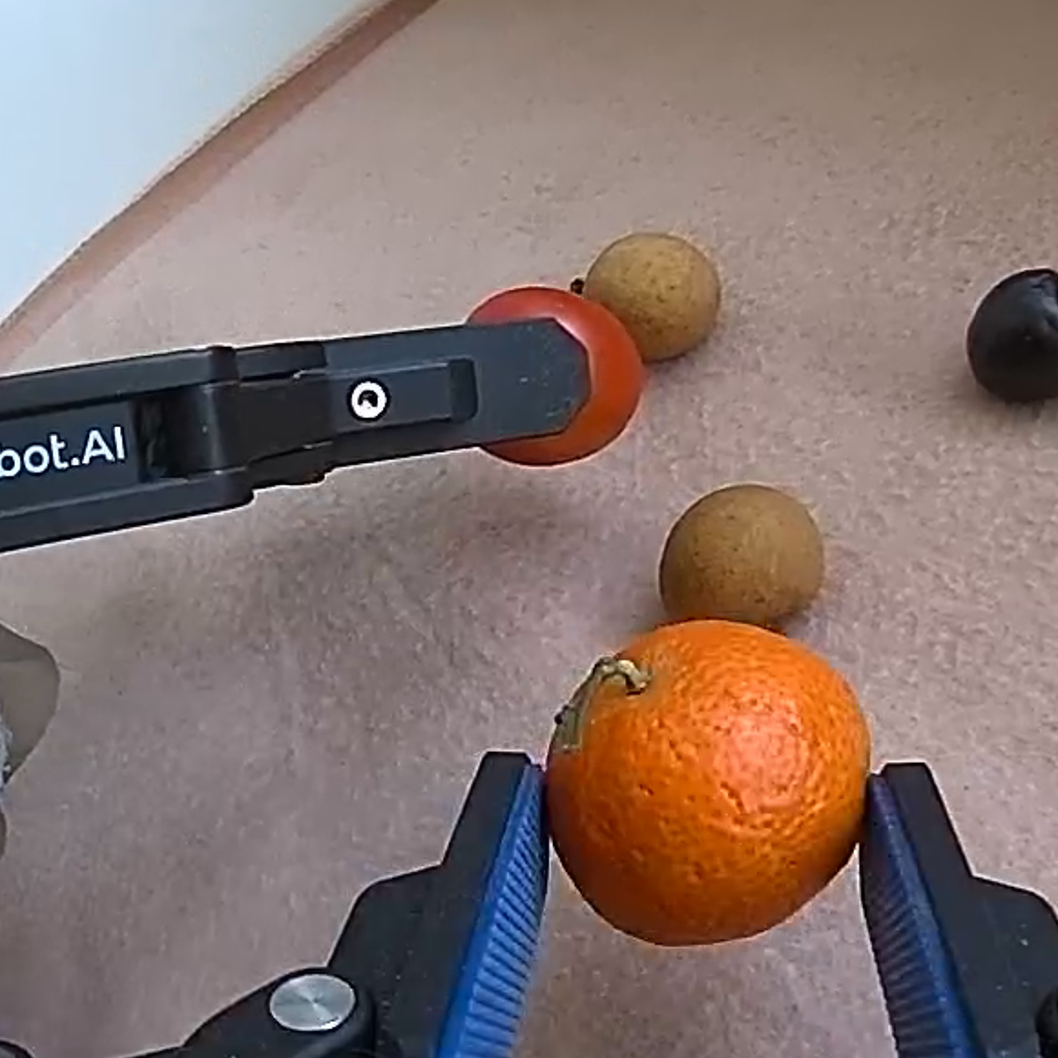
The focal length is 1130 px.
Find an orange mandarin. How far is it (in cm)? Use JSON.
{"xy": [706, 783], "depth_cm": 10.9}
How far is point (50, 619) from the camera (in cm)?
24.1
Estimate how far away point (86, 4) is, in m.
0.31
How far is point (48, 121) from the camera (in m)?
0.32
